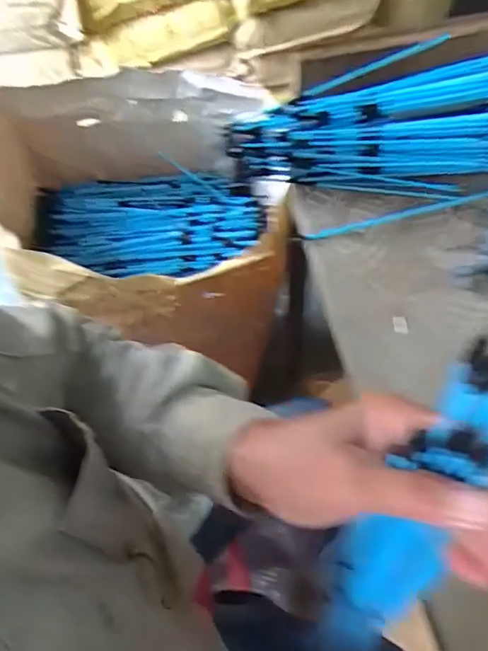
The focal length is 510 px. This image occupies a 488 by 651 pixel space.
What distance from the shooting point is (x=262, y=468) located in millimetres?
251

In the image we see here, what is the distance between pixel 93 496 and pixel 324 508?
0.134 metres

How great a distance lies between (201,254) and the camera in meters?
0.711

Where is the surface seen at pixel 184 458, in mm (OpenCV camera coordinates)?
(-34, 75, 292)

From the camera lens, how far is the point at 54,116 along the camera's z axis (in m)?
0.738

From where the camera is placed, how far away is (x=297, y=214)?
1.706 ft

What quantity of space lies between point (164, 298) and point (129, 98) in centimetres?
31.2

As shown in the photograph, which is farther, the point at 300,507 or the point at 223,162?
the point at 223,162

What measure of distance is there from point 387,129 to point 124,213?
16.26 inches

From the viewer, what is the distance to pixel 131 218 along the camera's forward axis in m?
0.742

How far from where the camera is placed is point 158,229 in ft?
2.415

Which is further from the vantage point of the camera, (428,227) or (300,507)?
(428,227)

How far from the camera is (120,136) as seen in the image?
2.575 feet

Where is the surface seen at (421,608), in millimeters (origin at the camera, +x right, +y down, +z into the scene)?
(129, 206, 373)

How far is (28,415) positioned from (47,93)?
22.99 inches

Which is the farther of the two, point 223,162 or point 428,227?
point 223,162

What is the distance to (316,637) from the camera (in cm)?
57.9

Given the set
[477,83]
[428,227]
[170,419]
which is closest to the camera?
[170,419]

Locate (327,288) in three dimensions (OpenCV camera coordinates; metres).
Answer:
(0.074, -0.033, 0.460)

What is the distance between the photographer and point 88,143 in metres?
0.789

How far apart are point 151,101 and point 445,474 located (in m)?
0.673

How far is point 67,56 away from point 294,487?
134.8cm

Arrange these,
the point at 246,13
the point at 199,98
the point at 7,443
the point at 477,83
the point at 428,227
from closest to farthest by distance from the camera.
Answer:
the point at 7,443
the point at 477,83
the point at 428,227
the point at 199,98
the point at 246,13
